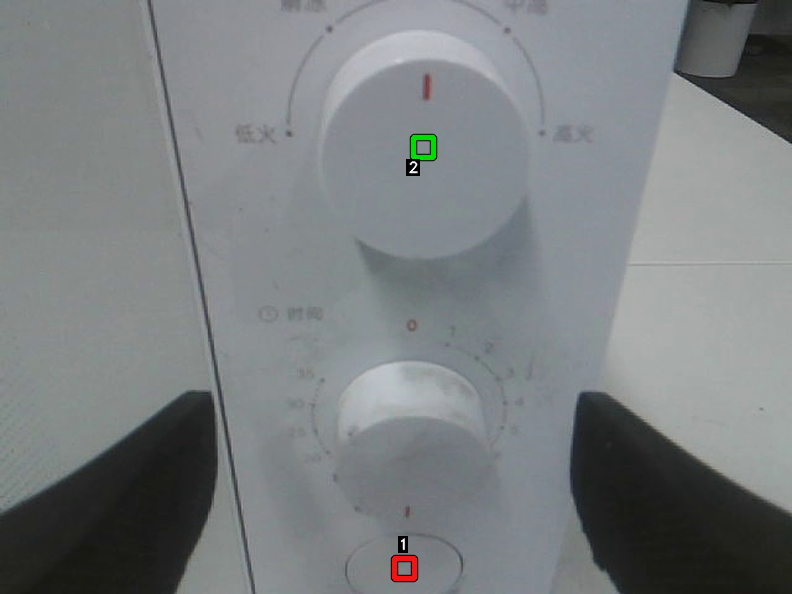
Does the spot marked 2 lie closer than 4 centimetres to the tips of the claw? Nope.
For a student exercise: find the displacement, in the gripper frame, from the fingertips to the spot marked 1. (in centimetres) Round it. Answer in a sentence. Expressed in the hand's own frame, the displacement to the spot marked 1 is 0 centimetres to the right, 8 centimetres down and 4 centimetres forward.
